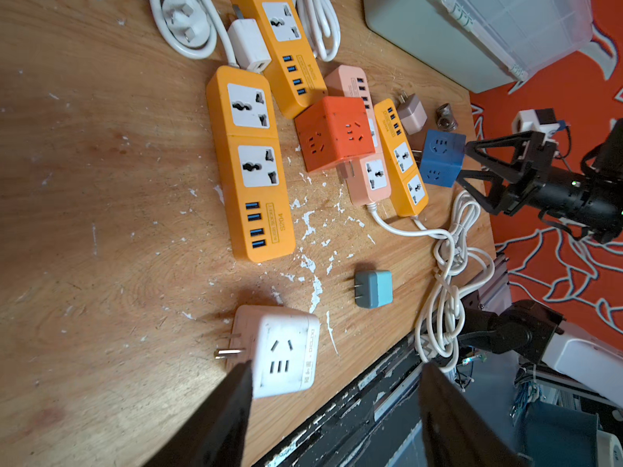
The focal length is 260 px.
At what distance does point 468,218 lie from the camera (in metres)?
0.472

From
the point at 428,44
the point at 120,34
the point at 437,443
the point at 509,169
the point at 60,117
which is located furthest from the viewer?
the point at 428,44

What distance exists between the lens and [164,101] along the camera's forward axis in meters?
0.223

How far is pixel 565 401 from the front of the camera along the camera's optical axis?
2.065ft

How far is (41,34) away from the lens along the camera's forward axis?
18.4cm

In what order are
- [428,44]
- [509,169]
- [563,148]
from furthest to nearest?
[563,148] > [428,44] > [509,169]

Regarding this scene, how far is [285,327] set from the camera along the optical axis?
0.689 feet

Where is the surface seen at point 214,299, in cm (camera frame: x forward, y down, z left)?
(23.7, 5.3, 8.3)

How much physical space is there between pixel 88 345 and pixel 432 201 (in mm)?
475

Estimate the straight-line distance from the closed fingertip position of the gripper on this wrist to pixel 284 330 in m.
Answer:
0.119

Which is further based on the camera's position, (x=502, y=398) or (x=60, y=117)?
(x=502, y=398)

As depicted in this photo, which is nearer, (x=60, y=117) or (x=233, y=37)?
(x=60, y=117)

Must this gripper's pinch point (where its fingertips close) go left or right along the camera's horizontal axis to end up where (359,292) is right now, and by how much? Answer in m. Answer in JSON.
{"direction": "right", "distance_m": 0.054}

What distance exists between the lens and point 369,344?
34.4 centimetres

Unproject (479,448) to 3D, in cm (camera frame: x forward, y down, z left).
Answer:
(5.8, 4.6, -3.9)

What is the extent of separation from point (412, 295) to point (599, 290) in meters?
0.494

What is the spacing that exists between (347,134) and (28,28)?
0.778ft

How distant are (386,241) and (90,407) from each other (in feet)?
1.095

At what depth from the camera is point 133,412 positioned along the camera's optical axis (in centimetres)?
20.1

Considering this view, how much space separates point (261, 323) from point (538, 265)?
2.368ft

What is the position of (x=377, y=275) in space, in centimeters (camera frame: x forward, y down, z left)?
(32.2, 4.8, -8.3)

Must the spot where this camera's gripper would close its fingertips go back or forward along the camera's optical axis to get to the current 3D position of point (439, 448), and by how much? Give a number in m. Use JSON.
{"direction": "back", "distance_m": 0.031}

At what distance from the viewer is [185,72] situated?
0.233 meters

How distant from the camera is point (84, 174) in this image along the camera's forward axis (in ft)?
0.633

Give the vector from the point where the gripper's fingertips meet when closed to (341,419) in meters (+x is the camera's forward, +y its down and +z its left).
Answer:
(0.214, 0.156, -0.029)

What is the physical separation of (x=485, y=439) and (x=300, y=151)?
27.9cm

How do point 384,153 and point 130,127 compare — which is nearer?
point 130,127
